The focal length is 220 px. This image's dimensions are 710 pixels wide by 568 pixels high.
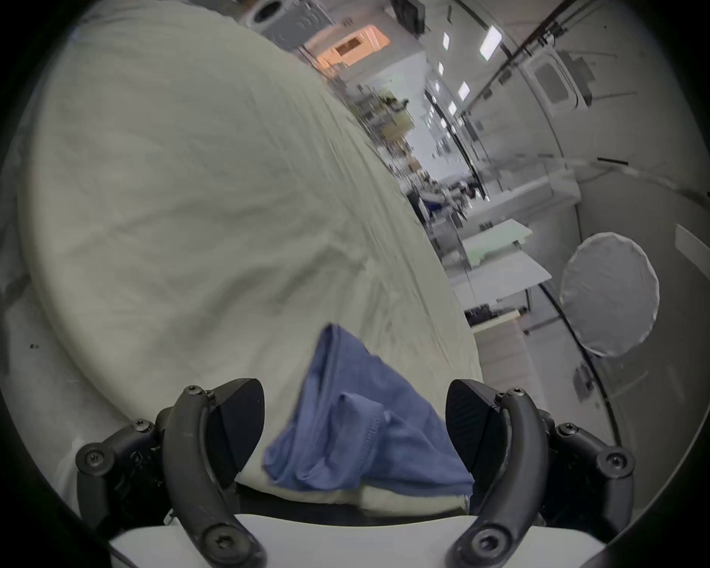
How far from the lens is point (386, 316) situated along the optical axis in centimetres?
27.9

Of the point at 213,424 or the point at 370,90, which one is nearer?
the point at 213,424

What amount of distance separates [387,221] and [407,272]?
0.120 meters

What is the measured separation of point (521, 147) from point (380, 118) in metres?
5.079

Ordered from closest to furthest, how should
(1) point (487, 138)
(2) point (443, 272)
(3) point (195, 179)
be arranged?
(3) point (195, 179) → (2) point (443, 272) → (1) point (487, 138)

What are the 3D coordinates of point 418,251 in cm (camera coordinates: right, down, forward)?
(18.9, -9.8, 62.4)

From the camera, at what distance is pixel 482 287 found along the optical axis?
3.098 metres

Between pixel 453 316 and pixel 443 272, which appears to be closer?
pixel 453 316

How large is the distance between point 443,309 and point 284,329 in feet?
1.947

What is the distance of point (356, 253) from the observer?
0.885ft

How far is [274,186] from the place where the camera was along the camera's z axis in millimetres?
178

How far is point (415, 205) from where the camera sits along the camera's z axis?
376.0cm

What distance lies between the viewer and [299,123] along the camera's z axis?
277 mm

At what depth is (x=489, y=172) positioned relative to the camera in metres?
6.027

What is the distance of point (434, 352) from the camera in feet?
1.322

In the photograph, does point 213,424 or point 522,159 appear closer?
point 213,424

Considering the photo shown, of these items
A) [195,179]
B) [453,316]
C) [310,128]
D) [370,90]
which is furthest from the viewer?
[370,90]

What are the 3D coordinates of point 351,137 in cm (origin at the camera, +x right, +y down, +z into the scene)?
(-1.2, -41.3, 52.3)

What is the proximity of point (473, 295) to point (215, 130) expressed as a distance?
3.520 m

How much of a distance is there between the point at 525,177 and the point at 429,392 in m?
7.795

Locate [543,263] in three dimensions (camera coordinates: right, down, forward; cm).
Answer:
(635.6, -68.2, 549.3)

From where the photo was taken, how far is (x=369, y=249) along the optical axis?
1.016 feet

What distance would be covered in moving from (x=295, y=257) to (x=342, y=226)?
0.109m
